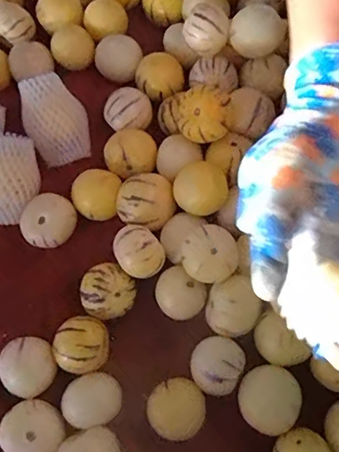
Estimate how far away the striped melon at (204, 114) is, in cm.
48.8
